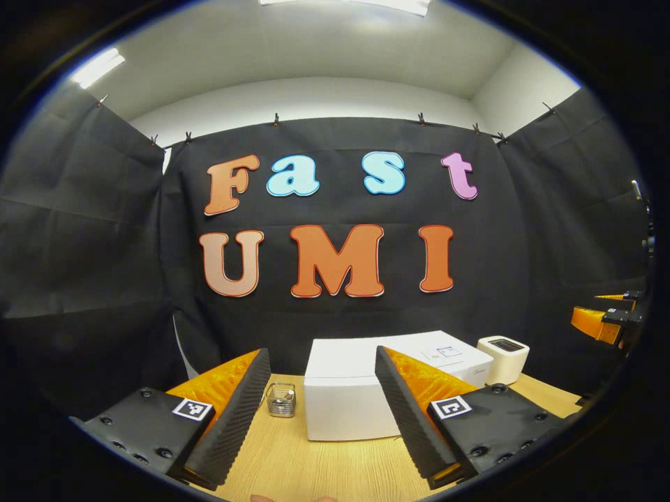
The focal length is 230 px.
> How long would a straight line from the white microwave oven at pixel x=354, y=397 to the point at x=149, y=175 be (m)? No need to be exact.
1.35 m
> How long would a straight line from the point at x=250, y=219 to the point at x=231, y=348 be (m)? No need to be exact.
0.68 m
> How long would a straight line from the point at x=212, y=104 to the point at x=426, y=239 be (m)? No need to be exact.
1.55 m
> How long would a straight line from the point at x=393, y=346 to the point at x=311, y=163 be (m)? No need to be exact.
0.88 m
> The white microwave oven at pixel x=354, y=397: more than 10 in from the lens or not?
yes
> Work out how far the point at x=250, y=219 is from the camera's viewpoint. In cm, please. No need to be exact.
89 cm
